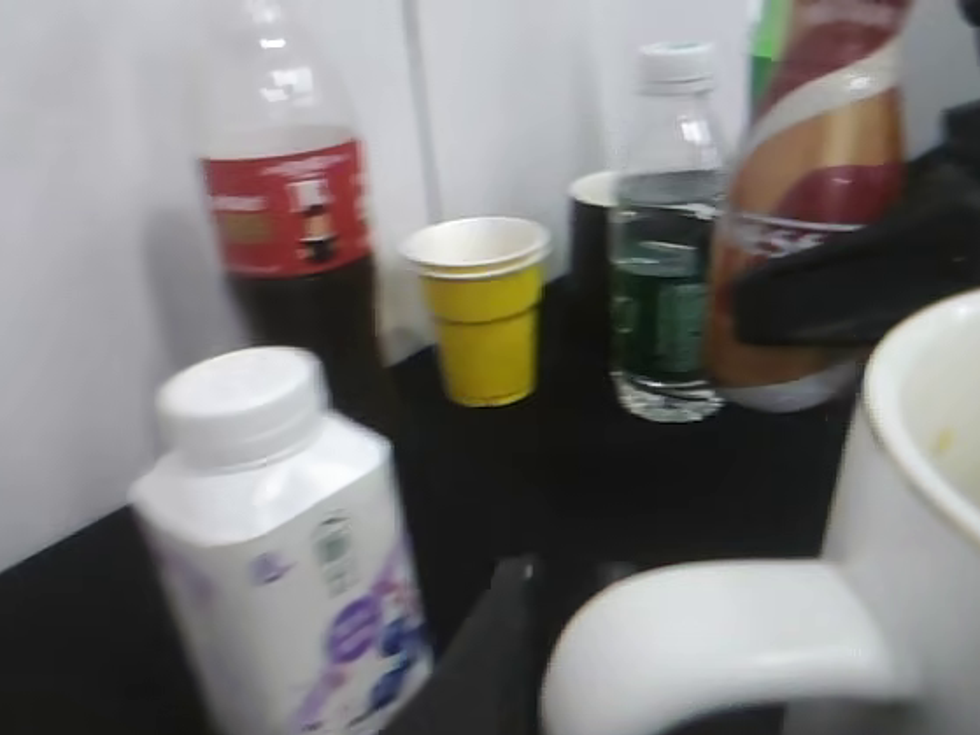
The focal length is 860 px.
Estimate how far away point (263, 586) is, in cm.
22.6
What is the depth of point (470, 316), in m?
0.43
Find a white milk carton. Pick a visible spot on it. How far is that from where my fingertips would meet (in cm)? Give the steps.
Where the fingertips would meet: at (563, 618), depth: about 12.0 cm
White milk carton: at (284, 562), depth: about 22.8 cm
Ahead = object depth - fingertip depth = 22.8 - 12.0 = 10.8 cm
Right of the fingertips: about -7.1 cm
Down from the fingertips: about 1.3 cm
Distance = sqrt(ahead^2 + right^2 + down^2) = sqrt(10.8^2 + (-7.1)^2 + 1.3^2) = 13.0 cm
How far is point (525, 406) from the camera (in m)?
0.46
